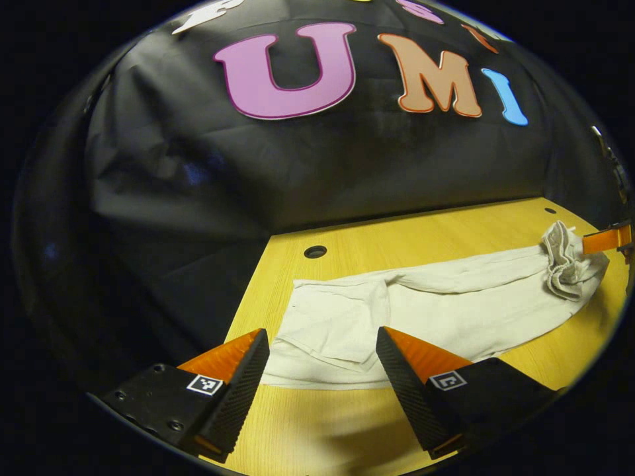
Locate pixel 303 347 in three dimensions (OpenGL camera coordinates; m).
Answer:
(-0.018, -0.160, -0.239)

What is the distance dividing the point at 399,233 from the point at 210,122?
526 mm

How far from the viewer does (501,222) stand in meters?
0.426

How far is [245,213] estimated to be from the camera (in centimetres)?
50.6

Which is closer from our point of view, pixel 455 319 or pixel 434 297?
pixel 455 319

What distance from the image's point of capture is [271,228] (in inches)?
21.99

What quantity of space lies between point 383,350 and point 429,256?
0.326m

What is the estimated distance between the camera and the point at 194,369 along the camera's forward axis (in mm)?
74

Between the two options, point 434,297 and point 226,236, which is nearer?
point 434,297

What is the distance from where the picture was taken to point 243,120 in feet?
1.179

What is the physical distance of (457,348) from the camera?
17.8 cm

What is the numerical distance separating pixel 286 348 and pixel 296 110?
479mm

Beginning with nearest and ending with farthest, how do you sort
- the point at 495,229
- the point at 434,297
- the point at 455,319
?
the point at 455,319, the point at 434,297, the point at 495,229

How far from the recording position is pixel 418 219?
0.538m

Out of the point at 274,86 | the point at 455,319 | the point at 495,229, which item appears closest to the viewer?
the point at 455,319

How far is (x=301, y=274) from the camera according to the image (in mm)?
420

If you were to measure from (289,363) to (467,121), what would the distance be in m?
0.733

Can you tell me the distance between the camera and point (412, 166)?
0.471m

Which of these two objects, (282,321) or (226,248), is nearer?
(282,321)

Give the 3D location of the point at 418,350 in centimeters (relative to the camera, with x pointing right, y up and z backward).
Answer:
(5.8, -7.4, -9.7)

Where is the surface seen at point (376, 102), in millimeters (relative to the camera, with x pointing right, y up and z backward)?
(127, 342, -367)

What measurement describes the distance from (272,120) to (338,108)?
0.142m

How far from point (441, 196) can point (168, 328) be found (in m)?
0.904
